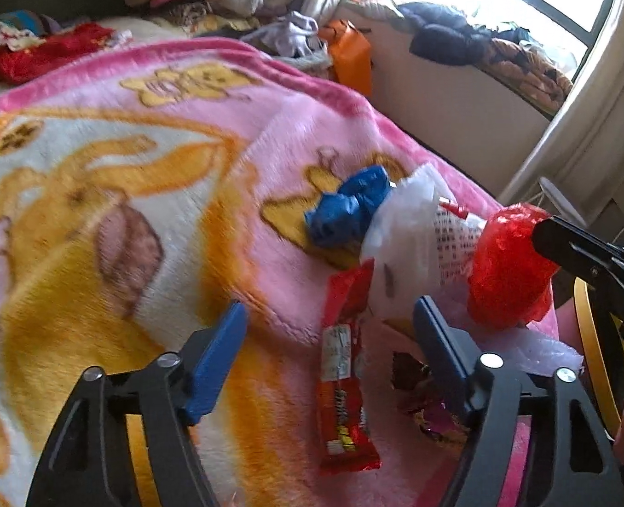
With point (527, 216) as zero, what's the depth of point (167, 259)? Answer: 42 mm.
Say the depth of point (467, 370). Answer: 70 mm.
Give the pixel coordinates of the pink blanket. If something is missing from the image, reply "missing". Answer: (96, 217)
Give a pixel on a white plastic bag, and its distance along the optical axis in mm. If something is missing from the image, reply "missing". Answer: (418, 236), 142 mm
